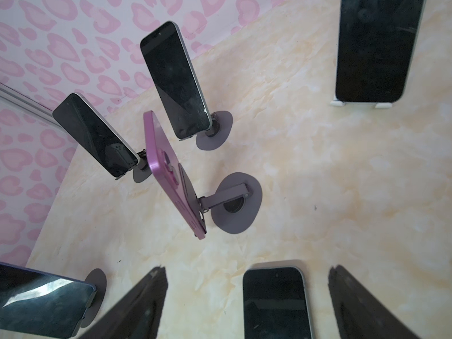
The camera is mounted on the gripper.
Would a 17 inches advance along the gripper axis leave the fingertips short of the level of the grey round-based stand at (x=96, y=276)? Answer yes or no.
No

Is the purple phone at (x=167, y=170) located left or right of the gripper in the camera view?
Left

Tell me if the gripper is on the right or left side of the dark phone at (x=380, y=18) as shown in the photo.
Left

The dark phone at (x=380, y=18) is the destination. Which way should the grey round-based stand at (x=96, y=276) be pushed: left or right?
Right

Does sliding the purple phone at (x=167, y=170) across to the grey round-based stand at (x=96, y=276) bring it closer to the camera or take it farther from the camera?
Farther

